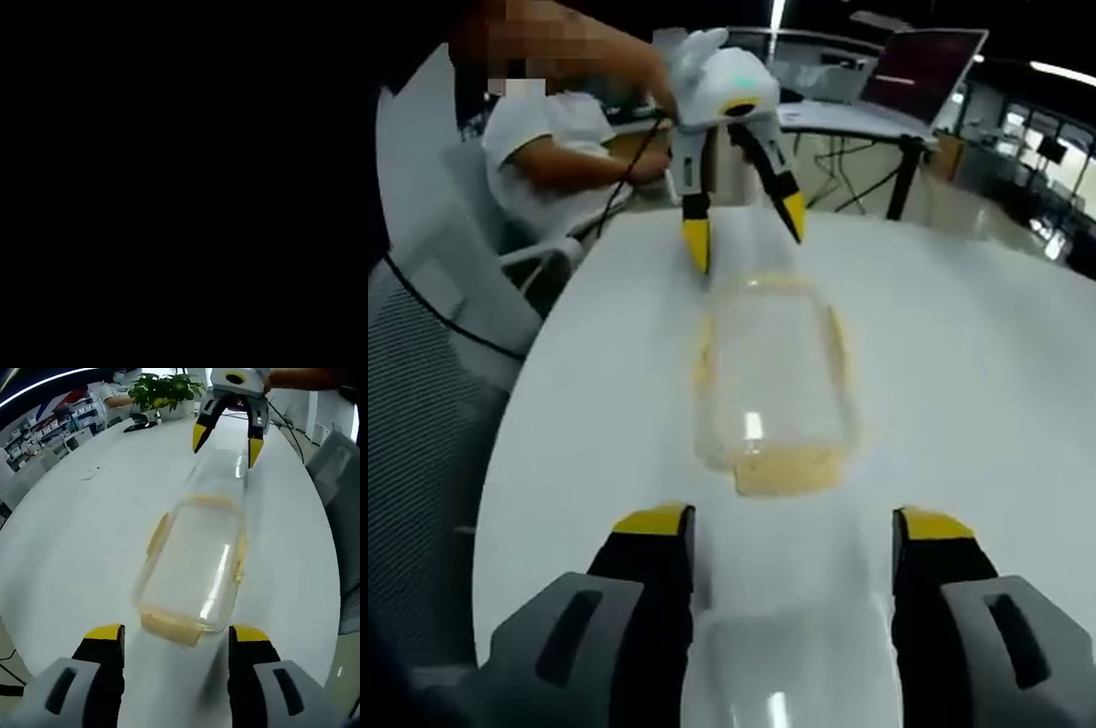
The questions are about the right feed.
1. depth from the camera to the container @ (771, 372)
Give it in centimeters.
approximately 23.5 cm
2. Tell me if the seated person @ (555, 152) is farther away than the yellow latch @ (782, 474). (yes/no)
yes
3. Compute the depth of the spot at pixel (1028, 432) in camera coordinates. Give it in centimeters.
approximately 18.1 cm
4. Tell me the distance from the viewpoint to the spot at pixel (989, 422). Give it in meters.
approximately 0.193 m
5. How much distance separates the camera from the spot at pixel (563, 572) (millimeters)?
approximately 146 mm
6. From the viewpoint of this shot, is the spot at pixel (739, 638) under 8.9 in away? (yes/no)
yes
